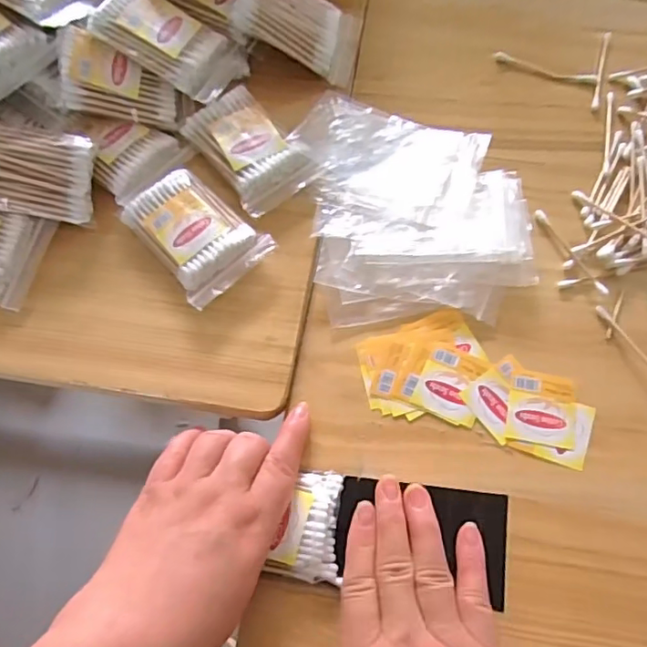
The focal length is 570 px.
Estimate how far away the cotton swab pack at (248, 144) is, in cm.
37.8
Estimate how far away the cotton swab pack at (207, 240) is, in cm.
36.5
